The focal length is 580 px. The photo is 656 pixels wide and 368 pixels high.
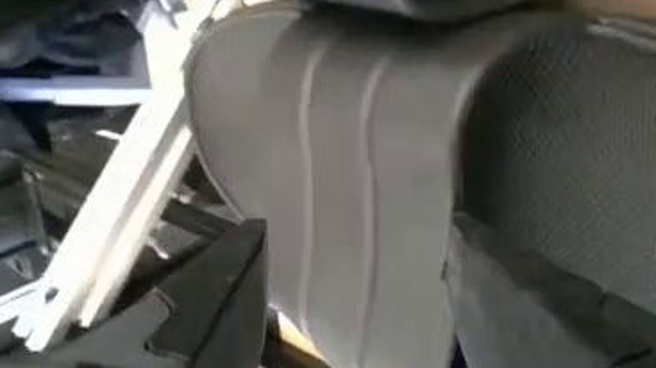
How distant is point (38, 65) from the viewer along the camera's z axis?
0.698 metres

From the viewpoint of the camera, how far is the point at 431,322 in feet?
0.413

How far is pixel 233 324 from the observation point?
0.074m

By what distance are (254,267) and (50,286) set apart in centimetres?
16.3

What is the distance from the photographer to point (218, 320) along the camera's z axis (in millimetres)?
67

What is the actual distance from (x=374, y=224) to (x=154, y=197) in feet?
0.391

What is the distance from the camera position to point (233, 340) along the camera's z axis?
7.5cm

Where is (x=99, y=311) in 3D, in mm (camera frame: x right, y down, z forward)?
(-89, 49, 222)

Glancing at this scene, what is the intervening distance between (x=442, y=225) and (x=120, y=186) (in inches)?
5.71

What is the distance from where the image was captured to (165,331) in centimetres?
6.3

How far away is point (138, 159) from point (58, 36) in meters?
0.552

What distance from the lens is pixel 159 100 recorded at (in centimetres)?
22.0

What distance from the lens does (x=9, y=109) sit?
0.697 m

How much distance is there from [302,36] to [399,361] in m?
0.085

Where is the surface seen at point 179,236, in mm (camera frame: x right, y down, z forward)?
(-62, 22, 238)

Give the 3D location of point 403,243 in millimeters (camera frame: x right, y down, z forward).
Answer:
(16, 13, 128)

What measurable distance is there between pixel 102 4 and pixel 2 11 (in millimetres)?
115

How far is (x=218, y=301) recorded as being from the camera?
0.231 ft
